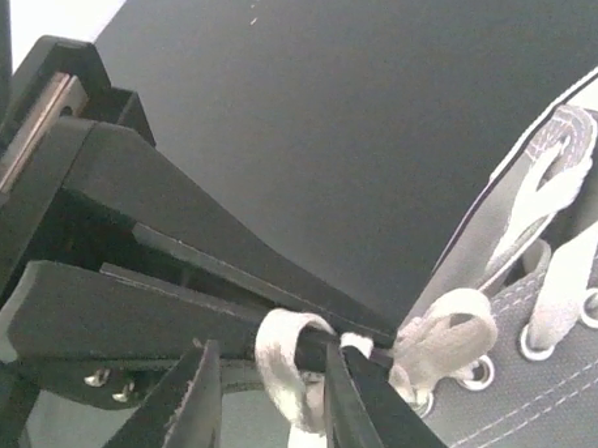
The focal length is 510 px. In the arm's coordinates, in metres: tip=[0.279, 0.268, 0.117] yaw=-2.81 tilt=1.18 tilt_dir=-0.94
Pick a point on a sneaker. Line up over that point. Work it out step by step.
Sneaker: pixel (538, 349)
Going straight down, the gripper lands at: (281, 375)
Gap right in the picture ≈ 0.037 m
Gap up in the picture ≈ 0.014 m
Picture right, in the arm's axes = (cos(yaw), sin(yaw)) = (cos(-2.81), sin(-2.81)) = (-0.946, -0.326)
Picture up, in the arm's axes = (-sin(yaw), cos(yaw)) = (0.326, -0.946)
Move = gap right × picture right + gap up × picture up = 0.037 × (-0.946, -0.326) + 0.014 × (0.326, -0.946) = (-0.030, -0.025) m
Target = tip + move = (0.279, 0.268) + (-0.030, -0.025) = (0.249, 0.243) m
Distance to move = √((-0.030)² + (-0.025)²) = 0.039 m
Already lined up (within 0.02 m)? 0.039 ≥ 0.02, so no
